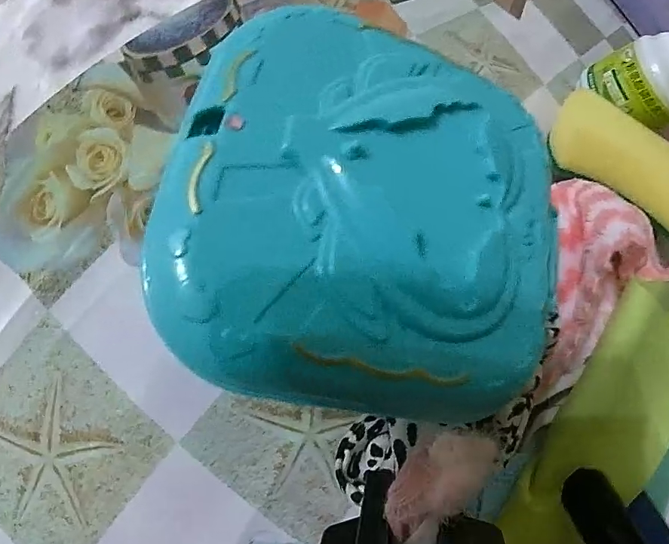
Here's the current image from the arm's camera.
Q: Identify the one closer to the camera: pixel (270, 422) or pixel (236, 187).
A: Pixel (236, 187).
Q: Is the camera closer to pixel (194, 510) than to pixel (458, 328)?
A: No.
Q: Based on this photo, what's the distance between pixel (236, 187) and pixel (194, 510)?
A: 11.1 centimetres.
Q: Does pixel (286, 23) sit beyond the 4 centimetres mark from the camera?
A: Yes.
Q: For pixel (96, 391) and pixel (272, 254), which is farther from the camera?
A: Pixel (96, 391).
Q: So how far is pixel (96, 391) from pixel (286, 23)?
A: 11.8 centimetres.
